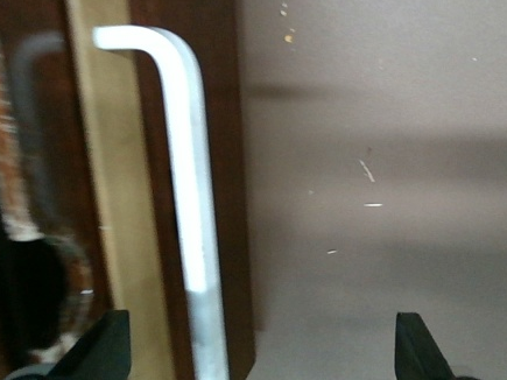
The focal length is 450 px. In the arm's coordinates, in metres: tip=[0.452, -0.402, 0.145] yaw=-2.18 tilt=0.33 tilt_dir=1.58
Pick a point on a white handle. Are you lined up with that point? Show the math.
White handle: pixel (191, 217)
Spot straight below the gripper: (338, 183)
Offset right in the image ~ -0.027 m
Offset up in the image ~ 0.039 m, after correcting for the viewing angle (in raw pixels, the point is below the landing spot)
Image right, in the arm's axes = (cos(yaw), sin(yaw)) = (cos(-2.18), sin(-2.18)) = (-0.572, -0.820)
Image up, in the arm's axes = (-sin(yaw), cos(yaw)) = (0.820, -0.572)
Move = offset right * image right + offset up * image up = -0.027 * (-0.572, -0.820) + 0.039 * (0.820, -0.572) = (0.047, 0.000) m
New position = tip + move = (0.452, -0.402) + (0.047, 0.000) = (0.499, -0.402) m
Distance to move = sqrt(0.047**2 + 0.000**2) = 0.047 m
Lined up (within 0.02 m)? 0.047 >= 0.02, so no
